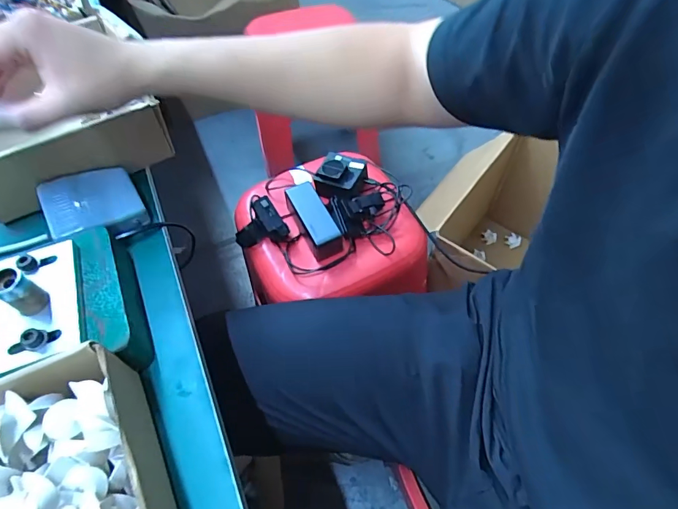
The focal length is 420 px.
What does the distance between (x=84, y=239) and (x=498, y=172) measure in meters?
0.997

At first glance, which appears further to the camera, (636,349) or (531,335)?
(531,335)

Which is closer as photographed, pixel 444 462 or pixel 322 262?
pixel 444 462

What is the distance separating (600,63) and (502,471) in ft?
1.144

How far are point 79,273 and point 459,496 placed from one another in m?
0.406

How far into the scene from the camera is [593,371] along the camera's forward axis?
0.948ft

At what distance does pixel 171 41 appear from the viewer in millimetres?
377

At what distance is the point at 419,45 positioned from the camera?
399mm

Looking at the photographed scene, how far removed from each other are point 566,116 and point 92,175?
426 mm

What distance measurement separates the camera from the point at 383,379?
1.511 feet

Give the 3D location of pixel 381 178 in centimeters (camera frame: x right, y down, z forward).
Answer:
(8.1, -14.3, 79.6)

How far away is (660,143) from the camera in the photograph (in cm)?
20.7

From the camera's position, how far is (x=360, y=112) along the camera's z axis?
43.3 centimetres

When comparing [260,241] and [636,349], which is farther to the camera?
[260,241]

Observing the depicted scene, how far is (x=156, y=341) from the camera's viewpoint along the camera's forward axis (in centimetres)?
35.9

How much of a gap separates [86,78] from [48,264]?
15.3cm

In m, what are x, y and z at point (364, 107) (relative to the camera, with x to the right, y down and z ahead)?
(0.026, -0.151, 0.431)

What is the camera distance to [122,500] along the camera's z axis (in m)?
0.259

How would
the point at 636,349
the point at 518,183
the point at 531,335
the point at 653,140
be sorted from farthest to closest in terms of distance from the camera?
1. the point at 518,183
2. the point at 531,335
3. the point at 636,349
4. the point at 653,140

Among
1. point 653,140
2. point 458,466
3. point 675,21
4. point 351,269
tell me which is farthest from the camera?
point 351,269

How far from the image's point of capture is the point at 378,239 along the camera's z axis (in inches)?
28.64

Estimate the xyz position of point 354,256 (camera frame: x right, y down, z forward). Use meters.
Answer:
(0.026, 0.004, 0.716)

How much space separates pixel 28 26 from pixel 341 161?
50.0 cm
